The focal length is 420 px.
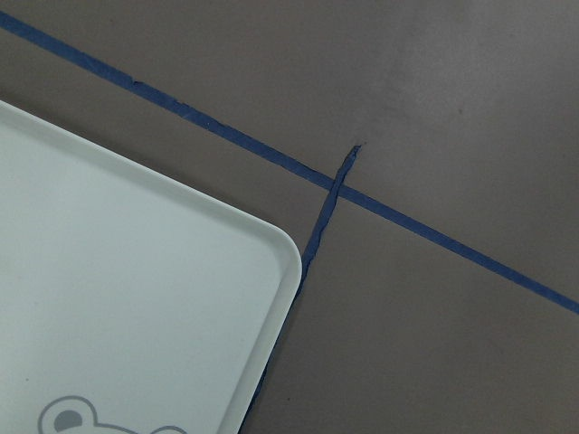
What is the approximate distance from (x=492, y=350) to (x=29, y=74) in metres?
0.417

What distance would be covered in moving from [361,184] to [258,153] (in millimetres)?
87

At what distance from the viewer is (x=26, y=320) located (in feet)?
0.876

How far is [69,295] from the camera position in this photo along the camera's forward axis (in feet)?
0.900

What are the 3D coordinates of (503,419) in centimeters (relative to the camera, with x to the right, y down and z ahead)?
(18.9, 17.8, 37.2)

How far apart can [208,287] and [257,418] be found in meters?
0.104

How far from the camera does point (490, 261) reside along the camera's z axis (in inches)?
14.59

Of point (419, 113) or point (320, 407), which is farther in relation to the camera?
point (419, 113)

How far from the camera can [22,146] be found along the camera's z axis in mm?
268

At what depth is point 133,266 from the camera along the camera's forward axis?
28.5cm

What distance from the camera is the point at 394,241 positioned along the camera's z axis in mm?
344

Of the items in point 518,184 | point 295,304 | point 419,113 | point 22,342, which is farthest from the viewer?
point 518,184

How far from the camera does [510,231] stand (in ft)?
1.237

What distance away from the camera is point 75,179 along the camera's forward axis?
0.276 metres

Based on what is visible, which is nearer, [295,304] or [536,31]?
[295,304]

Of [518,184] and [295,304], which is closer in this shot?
[295,304]

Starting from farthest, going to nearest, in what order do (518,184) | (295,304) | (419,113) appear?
(518,184) > (419,113) > (295,304)

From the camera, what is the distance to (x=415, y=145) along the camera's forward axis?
0.351m

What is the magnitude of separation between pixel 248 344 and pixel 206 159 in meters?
0.137

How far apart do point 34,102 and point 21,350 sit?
0.522 ft

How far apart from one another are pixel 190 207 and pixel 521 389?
0.332 metres

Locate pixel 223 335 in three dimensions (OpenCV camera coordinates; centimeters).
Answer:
(-4.7, 8.3, 30.1)

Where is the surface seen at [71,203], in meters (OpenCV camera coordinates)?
(-0.143, -0.010, 0.275)
